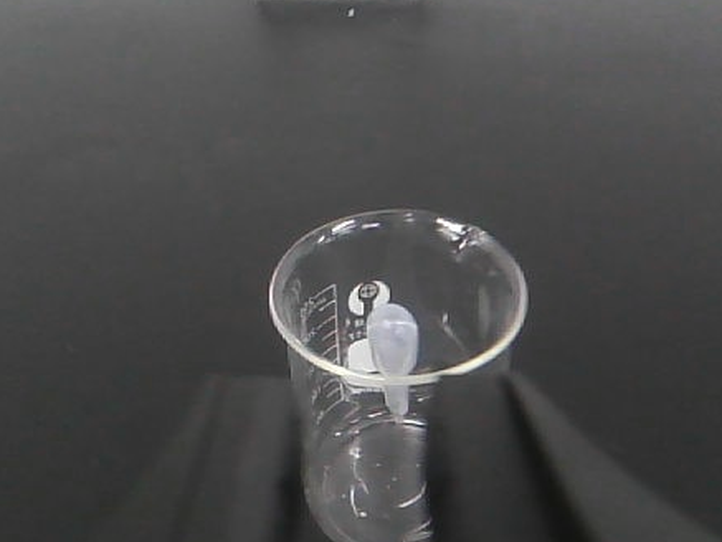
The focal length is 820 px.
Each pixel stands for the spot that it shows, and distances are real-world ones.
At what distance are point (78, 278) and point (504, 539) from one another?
35.7cm

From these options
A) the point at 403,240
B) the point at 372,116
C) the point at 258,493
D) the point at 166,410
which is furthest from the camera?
the point at 372,116

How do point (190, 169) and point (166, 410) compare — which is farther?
point (190, 169)

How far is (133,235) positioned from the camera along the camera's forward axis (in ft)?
1.409

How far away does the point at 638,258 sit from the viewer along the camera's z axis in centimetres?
40.2

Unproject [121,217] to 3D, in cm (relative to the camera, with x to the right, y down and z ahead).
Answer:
(-13.0, -2.9, 44.3)

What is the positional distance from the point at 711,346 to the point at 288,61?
36.0cm

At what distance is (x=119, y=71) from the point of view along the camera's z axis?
58.2 cm

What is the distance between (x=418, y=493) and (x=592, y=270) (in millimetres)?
175

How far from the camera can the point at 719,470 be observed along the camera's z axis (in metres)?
0.308

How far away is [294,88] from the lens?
21.87 inches

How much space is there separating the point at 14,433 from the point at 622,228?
0.299m

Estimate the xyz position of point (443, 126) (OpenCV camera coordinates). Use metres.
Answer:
(0.052, -0.091, 0.510)

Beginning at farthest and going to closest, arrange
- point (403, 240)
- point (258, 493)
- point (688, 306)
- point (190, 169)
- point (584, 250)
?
point (190, 169) → point (584, 250) → point (688, 306) → point (403, 240) → point (258, 493)

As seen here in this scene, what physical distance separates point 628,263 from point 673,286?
0.024 metres

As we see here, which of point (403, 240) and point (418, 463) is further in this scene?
point (403, 240)

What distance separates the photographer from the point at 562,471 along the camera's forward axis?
0.088 meters

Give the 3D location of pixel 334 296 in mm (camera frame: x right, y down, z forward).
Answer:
(-9, 9, 281)

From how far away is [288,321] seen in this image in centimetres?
24.4

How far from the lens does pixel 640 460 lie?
31.2 centimetres

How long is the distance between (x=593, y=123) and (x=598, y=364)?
0.210 meters

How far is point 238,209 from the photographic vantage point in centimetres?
44.5

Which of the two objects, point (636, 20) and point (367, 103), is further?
point (636, 20)
